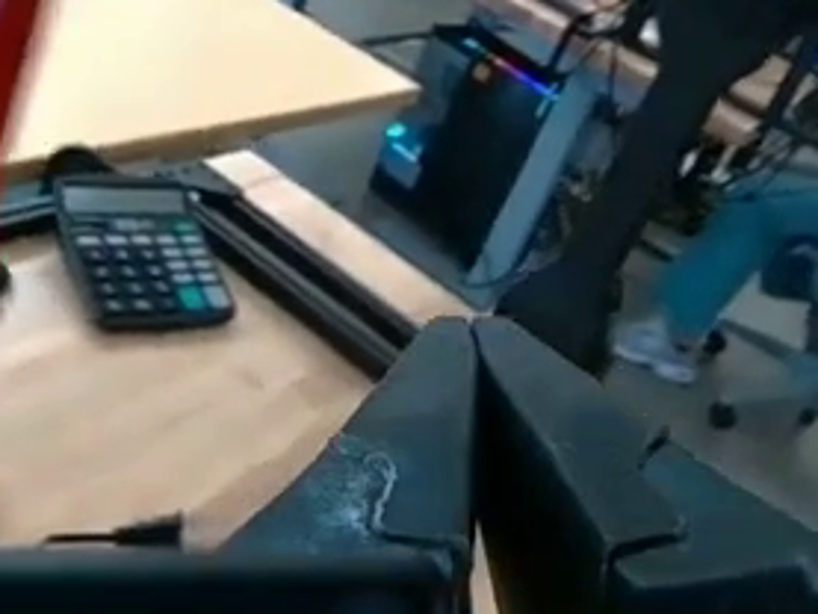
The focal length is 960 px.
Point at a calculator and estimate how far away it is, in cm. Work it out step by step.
Position in the image: (137, 261)
Endpoints: (63, 253), (211, 253)
Size in the image = 211 - 63 = 148 px
Actual size: about 12.0 cm
Depth = focal length * actual size / size in the image = 960 * 12.0 / 148 = 77.8 cm
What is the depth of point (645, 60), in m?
2.191
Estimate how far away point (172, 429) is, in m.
0.647
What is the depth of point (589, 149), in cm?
242.5
